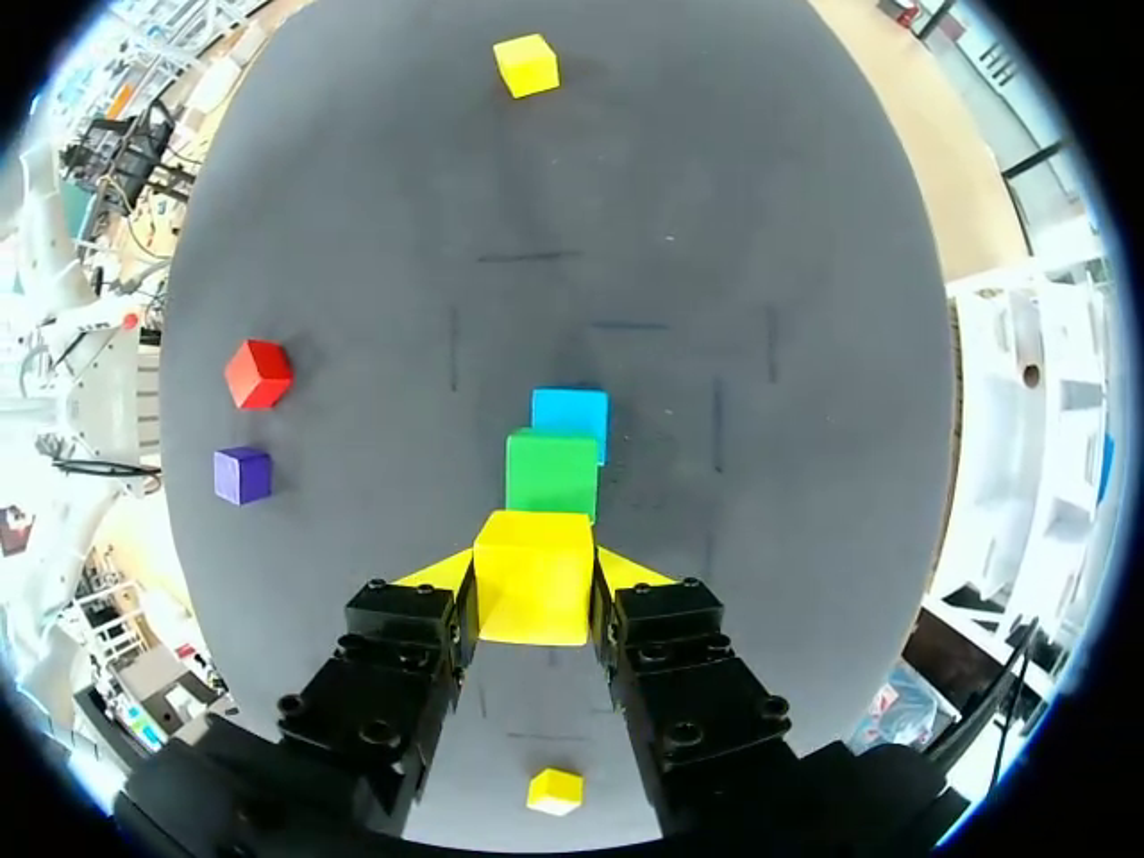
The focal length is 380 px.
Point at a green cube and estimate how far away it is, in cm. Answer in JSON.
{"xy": [549, 469], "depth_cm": 12.2}
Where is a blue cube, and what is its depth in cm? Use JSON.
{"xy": [562, 410], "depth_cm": 14.9}
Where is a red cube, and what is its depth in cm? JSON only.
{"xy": [260, 374], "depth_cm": 16.7}
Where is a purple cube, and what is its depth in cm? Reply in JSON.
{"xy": [240, 465], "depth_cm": 17.1}
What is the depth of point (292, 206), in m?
0.191
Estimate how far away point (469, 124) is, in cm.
17.6
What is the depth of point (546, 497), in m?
0.123
